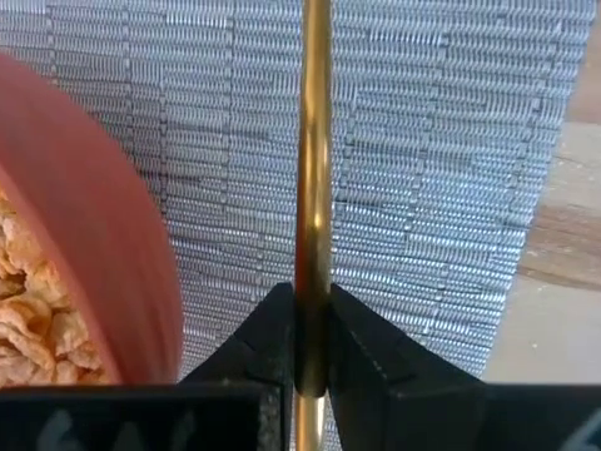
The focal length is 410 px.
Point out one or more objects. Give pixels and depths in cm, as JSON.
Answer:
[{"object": "gold spoon", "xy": [313, 163], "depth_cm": 9.0}]

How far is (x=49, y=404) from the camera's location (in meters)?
0.033

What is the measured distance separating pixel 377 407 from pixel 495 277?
75 millimetres

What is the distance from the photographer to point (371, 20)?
0.337 ft

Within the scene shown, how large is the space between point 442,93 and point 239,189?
0.199 feet

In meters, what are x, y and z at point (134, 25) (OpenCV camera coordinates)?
(-0.046, -0.056, 0.110)

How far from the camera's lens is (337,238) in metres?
0.122

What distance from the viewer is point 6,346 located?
0.113 m

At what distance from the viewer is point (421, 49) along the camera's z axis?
0.339ft

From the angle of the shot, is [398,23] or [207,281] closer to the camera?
[398,23]

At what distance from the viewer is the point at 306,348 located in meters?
0.088

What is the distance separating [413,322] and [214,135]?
82 millimetres

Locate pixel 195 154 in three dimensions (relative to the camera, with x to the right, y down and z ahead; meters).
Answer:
(-0.031, -0.021, 0.119)

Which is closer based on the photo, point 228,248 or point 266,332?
point 266,332

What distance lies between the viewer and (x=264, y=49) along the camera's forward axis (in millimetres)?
108

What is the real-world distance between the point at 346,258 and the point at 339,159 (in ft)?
0.098

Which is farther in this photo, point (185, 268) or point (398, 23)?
point (185, 268)

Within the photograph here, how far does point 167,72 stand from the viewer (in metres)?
0.113
